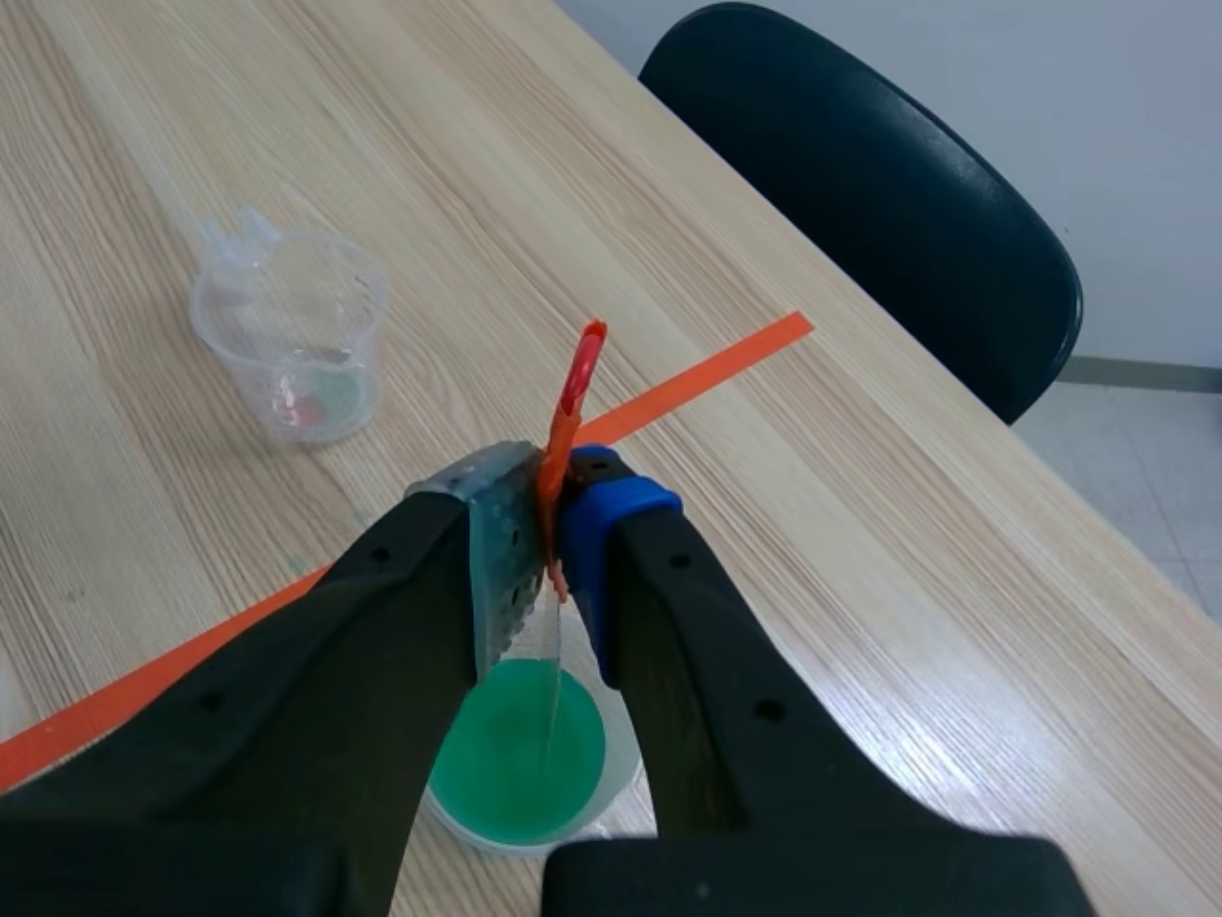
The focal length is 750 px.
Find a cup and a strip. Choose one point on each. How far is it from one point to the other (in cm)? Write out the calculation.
Cup: pixel (287, 304), depth ≈ 46.8 cm
Strip: pixel (111, 705), depth ≈ 34.0 cm
Difference in the image plane ≈ 21.2 cm
Depth difference = 46.8 − 34.0 = 12.8 cm
Total distance = √(difference in the image plane² + depth difference²) = √(21.2² + 12.8²) = 24.8 cm
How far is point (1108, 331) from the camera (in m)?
1.432
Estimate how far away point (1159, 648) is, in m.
0.454
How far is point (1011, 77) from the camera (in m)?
0.966
